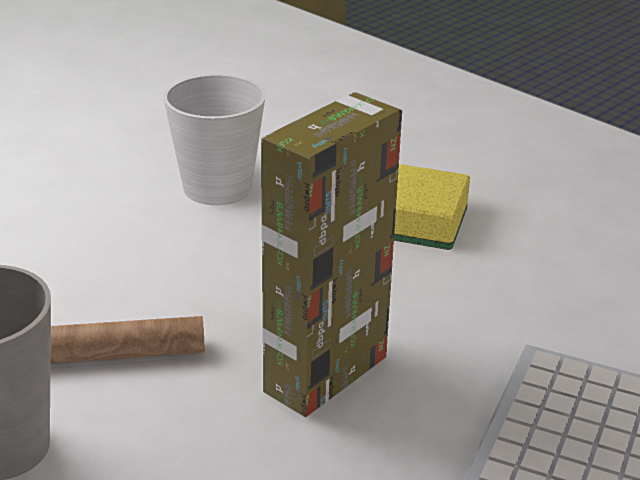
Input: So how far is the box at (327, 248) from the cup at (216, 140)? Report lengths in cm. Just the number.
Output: 25.9
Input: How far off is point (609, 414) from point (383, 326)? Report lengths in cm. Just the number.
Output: 15.5
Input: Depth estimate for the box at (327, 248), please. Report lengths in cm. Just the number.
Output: 66.5
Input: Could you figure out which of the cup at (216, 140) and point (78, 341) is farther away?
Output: cup at (216, 140)
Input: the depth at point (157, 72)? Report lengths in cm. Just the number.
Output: 115.7
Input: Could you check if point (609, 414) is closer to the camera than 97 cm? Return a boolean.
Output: True
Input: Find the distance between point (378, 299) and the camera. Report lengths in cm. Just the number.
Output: 73.4
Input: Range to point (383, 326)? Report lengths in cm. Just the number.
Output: 75.2
